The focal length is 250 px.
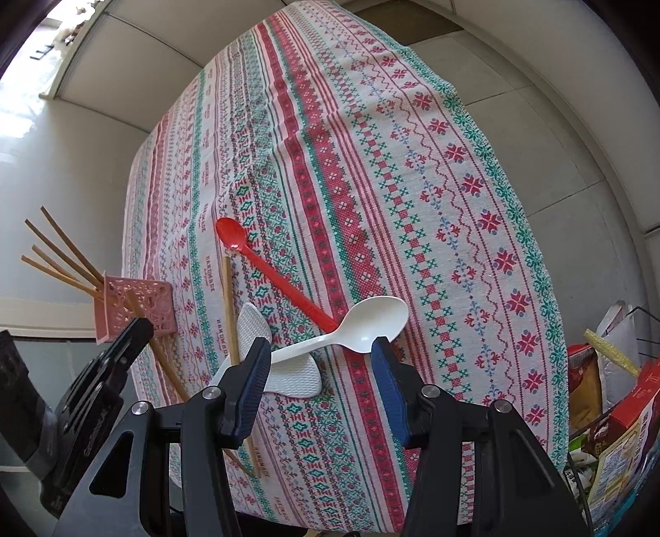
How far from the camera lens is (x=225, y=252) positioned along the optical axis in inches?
9.77

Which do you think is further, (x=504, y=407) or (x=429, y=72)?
(x=429, y=72)

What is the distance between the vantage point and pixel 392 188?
0.175m

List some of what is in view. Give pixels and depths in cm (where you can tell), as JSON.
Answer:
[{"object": "white spoon", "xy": [363, 326], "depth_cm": 17.0}, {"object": "wire rack", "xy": [619, 413]}, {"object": "basket", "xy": [159, 301], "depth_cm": 27.3}, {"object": "red spoon", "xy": [272, 273], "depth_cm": 20.9}]

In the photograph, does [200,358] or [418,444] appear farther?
[200,358]

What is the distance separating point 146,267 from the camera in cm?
33.6

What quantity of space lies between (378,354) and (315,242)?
116 mm

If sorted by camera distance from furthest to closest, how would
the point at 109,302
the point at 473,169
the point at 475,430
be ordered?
the point at 109,302 → the point at 473,169 → the point at 475,430

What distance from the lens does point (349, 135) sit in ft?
0.630

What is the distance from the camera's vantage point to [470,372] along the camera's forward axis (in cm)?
14.1

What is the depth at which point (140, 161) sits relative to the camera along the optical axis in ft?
1.413

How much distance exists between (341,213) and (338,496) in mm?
256

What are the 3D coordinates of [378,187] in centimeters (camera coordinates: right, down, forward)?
(4.2, -6.9, 18.0)

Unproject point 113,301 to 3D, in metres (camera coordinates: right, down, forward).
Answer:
(-0.233, 0.025, 0.210)

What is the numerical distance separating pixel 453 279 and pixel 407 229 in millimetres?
48

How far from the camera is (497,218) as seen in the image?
0.453 ft

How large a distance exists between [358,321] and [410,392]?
95mm

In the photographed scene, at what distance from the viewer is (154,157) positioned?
1.275 ft
